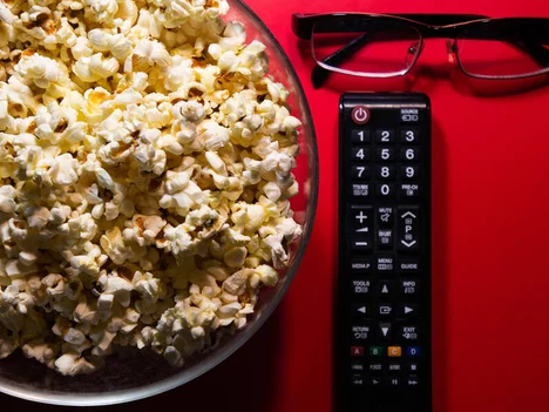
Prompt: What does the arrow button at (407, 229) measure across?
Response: ~1.1cm.

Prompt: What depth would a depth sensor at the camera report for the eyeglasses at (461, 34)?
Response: ~61.3cm.

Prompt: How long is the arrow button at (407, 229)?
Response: ~2.1cm.

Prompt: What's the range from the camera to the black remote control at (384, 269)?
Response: ~59.7cm.

